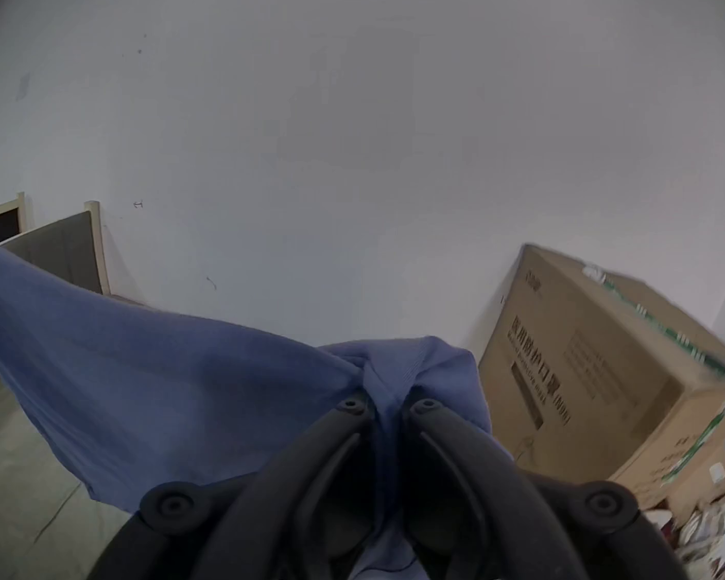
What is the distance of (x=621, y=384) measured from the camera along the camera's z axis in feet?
1.050

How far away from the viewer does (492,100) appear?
1.944 feet

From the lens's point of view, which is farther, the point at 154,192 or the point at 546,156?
the point at 154,192

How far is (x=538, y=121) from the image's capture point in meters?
0.595

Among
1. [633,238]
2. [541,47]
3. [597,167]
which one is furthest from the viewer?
[633,238]

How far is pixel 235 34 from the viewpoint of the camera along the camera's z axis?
56.2 centimetres

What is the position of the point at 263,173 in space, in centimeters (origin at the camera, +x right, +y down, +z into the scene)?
(-27.6, -31.5, 73.6)

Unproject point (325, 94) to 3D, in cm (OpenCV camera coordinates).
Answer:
(-10.4, -49.5, 63.3)

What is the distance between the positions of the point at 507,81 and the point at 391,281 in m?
0.648

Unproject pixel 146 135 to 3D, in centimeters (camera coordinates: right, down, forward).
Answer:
(-72.4, -48.5, 70.1)

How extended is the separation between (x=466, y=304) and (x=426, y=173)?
0.406 m

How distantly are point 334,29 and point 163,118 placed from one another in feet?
1.924

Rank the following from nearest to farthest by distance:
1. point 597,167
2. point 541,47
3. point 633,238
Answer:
point 541,47
point 597,167
point 633,238

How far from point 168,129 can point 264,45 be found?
396 mm

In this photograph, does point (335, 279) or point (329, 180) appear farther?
point (335, 279)

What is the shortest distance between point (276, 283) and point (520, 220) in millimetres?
741

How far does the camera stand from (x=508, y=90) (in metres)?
0.572

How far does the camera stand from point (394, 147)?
0.677 metres

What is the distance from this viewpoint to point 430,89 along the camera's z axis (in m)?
0.602

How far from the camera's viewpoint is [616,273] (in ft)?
2.446

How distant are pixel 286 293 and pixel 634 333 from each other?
86.6 cm

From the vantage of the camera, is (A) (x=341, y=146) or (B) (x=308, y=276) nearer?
(A) (x=341, y=146)

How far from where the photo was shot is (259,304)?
91.3 cm
